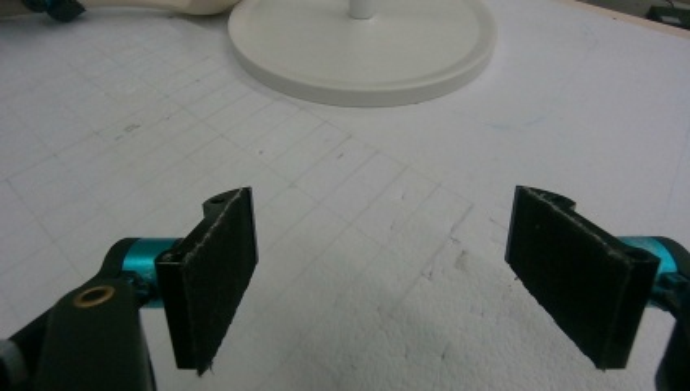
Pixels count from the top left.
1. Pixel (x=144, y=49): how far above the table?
0.0 cm
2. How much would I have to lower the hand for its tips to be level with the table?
4.6 cm
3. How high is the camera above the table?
13.7 cm
